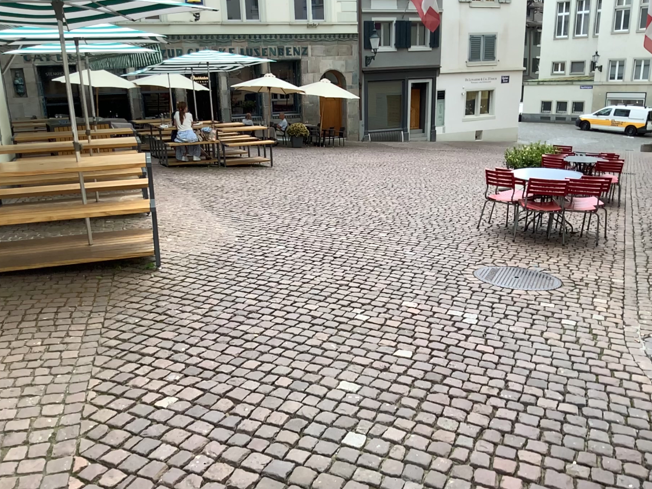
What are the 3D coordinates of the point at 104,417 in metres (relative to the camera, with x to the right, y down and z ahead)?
(-1.03, 0.80, 2.63)

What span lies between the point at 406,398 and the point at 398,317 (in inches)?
44.4

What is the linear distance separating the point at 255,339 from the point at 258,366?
1.22 feet

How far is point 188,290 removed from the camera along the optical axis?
431cm

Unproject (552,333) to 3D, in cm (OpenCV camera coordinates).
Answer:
(149, 59, 380)

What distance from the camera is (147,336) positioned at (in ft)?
11.5

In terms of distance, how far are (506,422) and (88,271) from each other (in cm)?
356

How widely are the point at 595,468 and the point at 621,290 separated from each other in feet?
9.13

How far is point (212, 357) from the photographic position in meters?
3.24

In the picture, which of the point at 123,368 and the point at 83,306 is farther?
the point at 83,306

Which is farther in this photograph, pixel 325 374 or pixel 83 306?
pixel 83 306

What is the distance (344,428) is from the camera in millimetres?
2575

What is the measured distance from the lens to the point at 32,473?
2249 mm

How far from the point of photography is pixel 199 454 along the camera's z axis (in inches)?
93.2

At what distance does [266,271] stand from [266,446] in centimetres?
242

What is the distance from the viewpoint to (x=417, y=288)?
15.1 feet

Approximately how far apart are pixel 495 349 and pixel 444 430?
105cm

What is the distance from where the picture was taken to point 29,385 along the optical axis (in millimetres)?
2938

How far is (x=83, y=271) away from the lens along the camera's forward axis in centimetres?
476

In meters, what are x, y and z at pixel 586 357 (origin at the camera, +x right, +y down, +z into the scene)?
(1.55, 0.67, 3.43)
